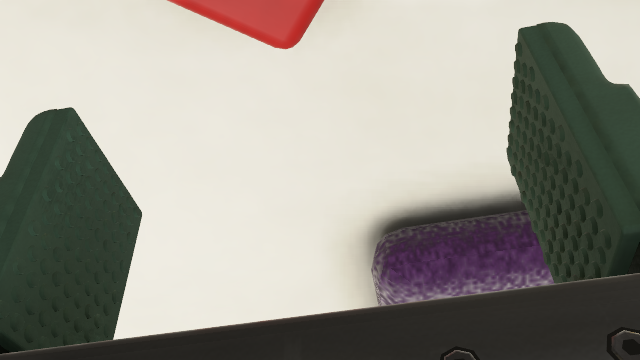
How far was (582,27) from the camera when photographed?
26.8 centimetres

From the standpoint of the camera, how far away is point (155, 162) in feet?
1.058

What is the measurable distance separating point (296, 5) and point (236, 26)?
0.076ft

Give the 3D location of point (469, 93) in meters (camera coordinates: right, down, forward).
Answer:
(0.079, -0.046, 0.295)

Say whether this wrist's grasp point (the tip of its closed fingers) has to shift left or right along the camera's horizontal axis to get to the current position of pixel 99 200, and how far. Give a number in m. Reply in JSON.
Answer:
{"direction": "left", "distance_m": 0.046}

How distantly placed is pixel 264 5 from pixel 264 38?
1.4 cm

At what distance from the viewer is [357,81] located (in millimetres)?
286

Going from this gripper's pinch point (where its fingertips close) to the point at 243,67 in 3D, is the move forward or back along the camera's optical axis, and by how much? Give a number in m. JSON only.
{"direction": "forward", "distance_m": 0.146}

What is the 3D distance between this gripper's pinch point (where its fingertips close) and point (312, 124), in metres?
0.176

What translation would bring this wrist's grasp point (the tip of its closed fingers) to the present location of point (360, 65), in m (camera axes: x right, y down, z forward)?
(0.024, -0.046, 0.148)

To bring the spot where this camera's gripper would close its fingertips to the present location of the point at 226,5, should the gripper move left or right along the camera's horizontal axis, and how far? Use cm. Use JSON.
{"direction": "left", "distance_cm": 2.8}

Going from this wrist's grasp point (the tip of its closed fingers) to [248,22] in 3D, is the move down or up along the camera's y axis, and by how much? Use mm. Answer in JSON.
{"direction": "up", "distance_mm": 45}

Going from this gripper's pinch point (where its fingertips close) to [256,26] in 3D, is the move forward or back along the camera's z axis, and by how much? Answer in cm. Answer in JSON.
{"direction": "forward", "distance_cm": 6.8}

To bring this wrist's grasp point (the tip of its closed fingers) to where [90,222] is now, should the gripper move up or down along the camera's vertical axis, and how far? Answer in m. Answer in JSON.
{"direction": "down", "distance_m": 0.020}

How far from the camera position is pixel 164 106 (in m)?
0.293

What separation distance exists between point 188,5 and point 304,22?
0.041 meters

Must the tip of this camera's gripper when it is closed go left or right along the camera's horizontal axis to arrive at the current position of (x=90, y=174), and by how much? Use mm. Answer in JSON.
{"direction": "left", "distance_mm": 48}

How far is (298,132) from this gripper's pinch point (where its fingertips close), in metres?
0.180

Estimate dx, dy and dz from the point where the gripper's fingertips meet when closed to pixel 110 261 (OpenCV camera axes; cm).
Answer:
(-4.4, 3.0, -0.4)

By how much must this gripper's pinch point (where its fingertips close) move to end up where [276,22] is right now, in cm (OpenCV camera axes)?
(-1.2, -4.5, 6.7)
